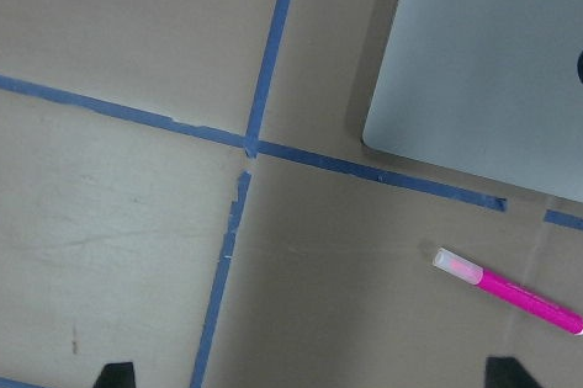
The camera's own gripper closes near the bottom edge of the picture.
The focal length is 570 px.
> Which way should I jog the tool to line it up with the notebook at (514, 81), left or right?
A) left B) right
B
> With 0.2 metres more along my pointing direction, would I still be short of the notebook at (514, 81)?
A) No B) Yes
B
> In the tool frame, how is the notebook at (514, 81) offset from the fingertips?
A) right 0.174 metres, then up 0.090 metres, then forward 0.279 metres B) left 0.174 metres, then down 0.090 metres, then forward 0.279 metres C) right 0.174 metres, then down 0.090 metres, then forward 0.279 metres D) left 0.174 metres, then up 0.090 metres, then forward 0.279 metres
A
